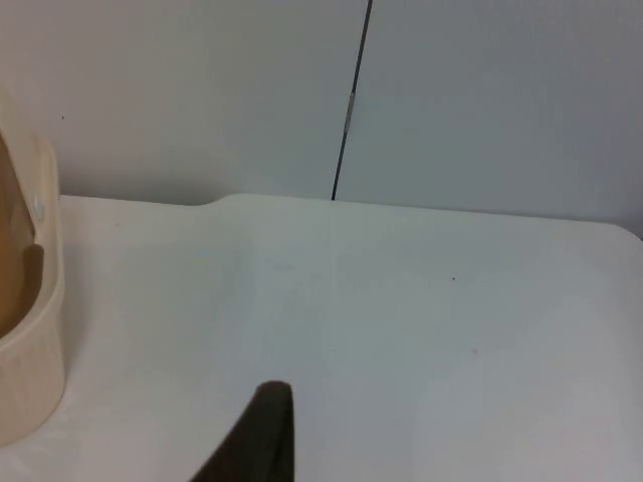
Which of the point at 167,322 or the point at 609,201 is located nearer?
the point at 167,322

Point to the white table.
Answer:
(422, 320)

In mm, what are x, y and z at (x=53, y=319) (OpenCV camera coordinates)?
(-184, 42, 426)

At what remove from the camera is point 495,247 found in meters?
0.73

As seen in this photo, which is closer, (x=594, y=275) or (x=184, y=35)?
(x=184, y=35)

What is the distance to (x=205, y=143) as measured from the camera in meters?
0.68

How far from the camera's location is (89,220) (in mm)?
677

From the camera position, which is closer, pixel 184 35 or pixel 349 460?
pixel 349 460

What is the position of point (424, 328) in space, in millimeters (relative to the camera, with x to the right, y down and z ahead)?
(106, 72, 621)

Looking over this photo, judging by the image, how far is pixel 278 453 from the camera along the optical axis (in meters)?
0.09

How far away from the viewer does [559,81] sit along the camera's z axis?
62.1cm

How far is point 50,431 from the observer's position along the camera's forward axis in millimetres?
493

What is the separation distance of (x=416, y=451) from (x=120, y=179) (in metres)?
0.45

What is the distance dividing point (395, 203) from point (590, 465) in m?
0.36

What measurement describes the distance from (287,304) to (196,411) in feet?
0.49

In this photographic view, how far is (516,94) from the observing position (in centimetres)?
63.4

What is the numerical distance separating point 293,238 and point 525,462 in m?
0.33

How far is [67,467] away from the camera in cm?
47.3
